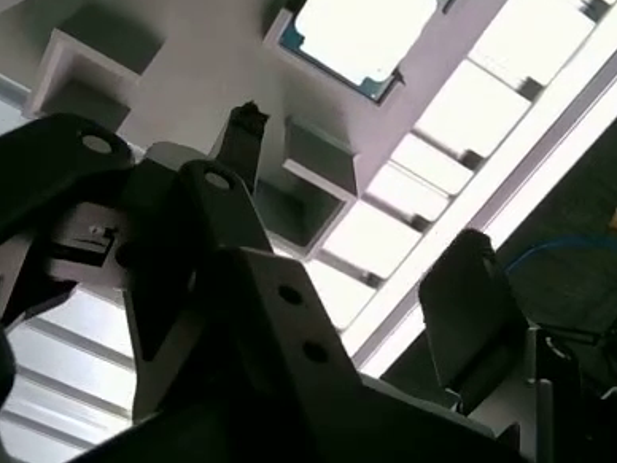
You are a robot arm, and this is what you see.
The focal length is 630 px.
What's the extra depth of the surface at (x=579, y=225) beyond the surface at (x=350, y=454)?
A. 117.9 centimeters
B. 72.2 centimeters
A
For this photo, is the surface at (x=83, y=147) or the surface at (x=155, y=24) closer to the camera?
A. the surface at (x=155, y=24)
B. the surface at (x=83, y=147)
B
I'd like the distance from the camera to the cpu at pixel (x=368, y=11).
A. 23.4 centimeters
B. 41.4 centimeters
A
